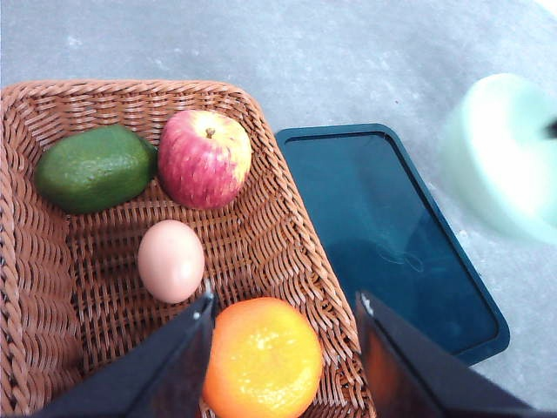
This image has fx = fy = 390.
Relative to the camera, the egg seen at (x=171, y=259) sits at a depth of 10.3 inches.
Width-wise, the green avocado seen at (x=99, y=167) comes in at 2.1 inches.
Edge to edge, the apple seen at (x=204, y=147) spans 2.6 inches.
